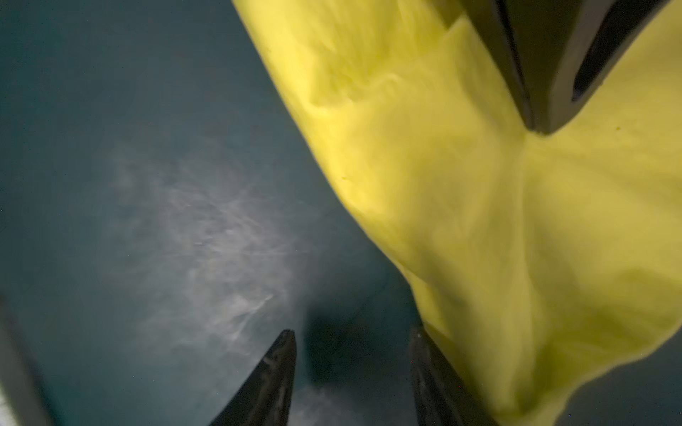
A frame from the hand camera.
The off-center distance of the fabric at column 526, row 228 from the gripper centerline is 7.8 cm right.
To be level with the fabric, the gripper must still advance 2.8 cm.
